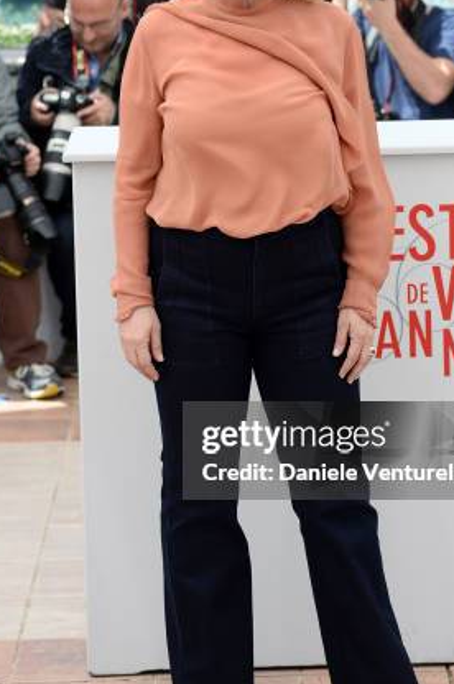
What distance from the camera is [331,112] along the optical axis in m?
3.27

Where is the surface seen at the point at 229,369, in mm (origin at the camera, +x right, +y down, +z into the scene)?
(5, 49, 3350)

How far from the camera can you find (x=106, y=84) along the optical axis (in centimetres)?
658

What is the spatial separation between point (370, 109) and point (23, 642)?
5.09 feet

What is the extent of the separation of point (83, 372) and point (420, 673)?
0.96 meters

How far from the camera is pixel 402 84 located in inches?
252

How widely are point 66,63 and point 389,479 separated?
3.20 meters

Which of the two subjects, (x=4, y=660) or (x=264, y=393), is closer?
(x=264, y=393)

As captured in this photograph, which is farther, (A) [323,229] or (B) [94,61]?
(B) [94,61]

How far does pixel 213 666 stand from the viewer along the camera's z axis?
3519mm

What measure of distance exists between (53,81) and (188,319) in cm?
340

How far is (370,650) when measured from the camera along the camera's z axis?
3463 millimetres

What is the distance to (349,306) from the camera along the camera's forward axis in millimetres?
3346

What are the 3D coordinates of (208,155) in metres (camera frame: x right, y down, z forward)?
(-0.03, -0.33, 3.20)

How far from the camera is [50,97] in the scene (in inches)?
256

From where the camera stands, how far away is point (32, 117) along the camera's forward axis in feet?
21.8

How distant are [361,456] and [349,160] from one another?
572 millimetres

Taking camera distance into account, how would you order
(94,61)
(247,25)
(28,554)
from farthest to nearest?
1. (94,61)
2. (28,554)
3. (247,25)

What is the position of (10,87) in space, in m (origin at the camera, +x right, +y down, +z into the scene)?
(-0.78, -0.92, 6.64)

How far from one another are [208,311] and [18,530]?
6.19 ft

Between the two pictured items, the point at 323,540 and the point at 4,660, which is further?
the point at 4,660

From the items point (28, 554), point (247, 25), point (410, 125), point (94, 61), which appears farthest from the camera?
point (94, 61)

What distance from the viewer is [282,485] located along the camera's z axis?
3789mm
